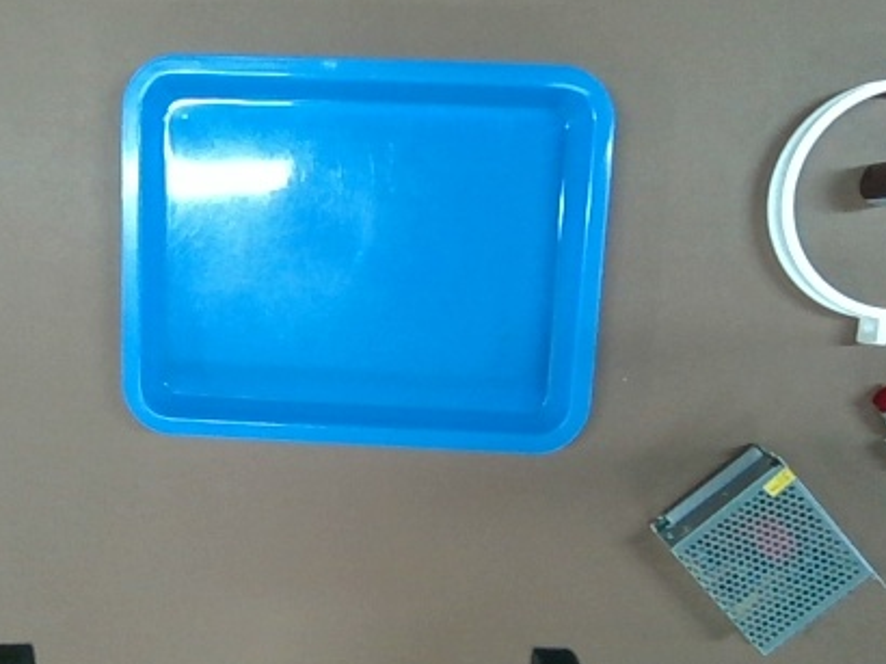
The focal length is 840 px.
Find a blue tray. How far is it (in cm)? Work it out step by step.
Location: (364, 238)
Opposite edges: (124, 247), (602, 260)
Size in pixels = √((602 − 124)² + (260 − 247)²) = 478 px
True size ≈ 33.1 cm
Depth = focal length × true size ÷ size in pixels = 840 × 33.1 ÷ 478 = 58.2 cm
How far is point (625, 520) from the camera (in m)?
0.63
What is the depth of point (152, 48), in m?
0.59
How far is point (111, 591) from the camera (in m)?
0.66
